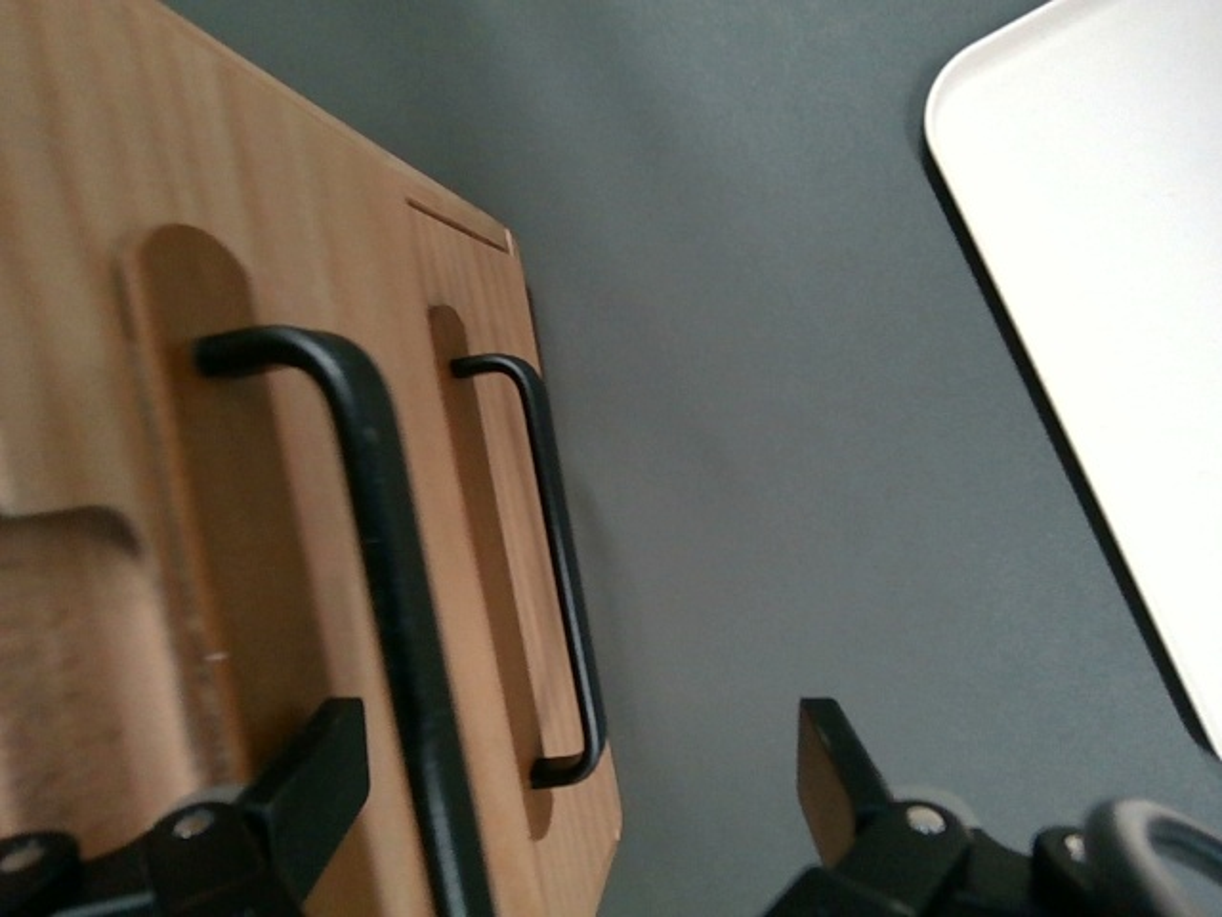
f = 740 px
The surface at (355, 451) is 11.1 inches above the tabletop.
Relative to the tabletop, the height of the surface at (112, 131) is 11.2 inches.
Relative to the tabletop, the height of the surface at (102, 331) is 11.6 inches.
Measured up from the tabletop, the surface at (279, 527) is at 10.5 inches.
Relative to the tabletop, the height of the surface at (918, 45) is 0.0 inches.
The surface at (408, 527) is 10.9 inches above the tabletop.
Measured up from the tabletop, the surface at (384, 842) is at 10.1 inches.
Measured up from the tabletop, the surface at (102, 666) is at 11.8 inches.
